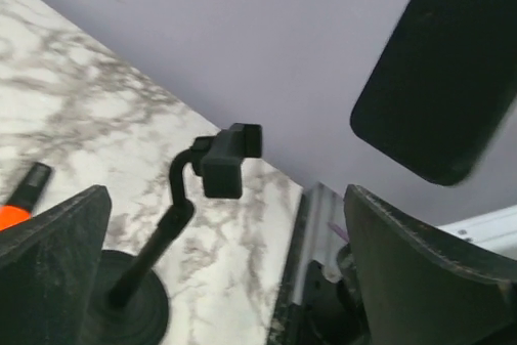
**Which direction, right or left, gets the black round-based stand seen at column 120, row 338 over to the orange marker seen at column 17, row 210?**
left

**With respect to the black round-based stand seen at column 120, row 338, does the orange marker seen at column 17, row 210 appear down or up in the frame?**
up

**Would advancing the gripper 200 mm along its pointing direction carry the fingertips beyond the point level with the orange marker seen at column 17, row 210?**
yes

